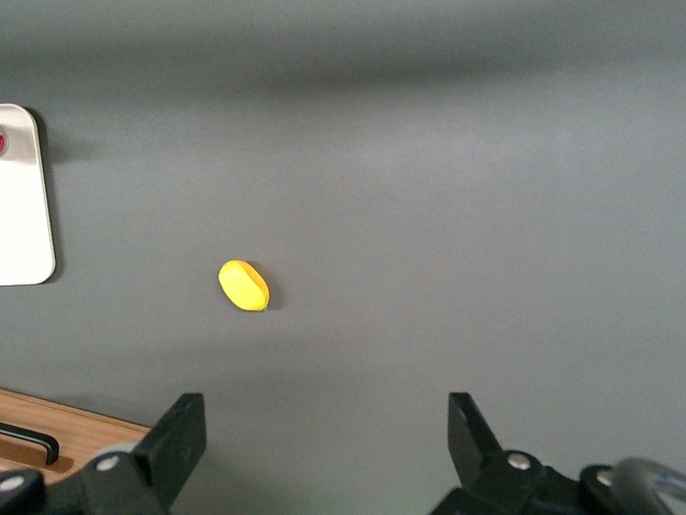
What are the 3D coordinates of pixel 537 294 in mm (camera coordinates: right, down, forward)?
(267, 57, 606)

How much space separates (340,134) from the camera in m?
0.58

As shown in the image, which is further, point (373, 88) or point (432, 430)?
point (432, 430)

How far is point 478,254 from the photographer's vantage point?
59.8cm

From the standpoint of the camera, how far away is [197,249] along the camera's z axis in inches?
23.90

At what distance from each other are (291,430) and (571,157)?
561 mm

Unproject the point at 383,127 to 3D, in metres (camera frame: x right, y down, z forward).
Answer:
(0.045, -0.172, 0.575)

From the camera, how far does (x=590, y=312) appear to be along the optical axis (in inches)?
23.99

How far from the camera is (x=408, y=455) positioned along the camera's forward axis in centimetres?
65.5

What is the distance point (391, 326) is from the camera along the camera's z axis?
24.35 inches

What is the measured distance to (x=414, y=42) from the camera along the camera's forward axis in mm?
557

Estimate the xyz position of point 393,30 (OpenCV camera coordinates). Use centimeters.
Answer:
(5.8, -29.1, 55.5)

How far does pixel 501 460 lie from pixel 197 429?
91 millimetres

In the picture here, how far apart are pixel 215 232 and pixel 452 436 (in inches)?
20.63

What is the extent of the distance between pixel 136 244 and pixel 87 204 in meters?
0.09

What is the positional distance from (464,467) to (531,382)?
1.892ft

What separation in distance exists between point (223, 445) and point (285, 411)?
0.375 ft

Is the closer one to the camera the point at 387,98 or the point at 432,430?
the point at 387,98

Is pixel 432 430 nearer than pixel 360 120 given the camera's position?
No

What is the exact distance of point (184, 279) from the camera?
0.61 m

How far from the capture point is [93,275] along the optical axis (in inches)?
24.45
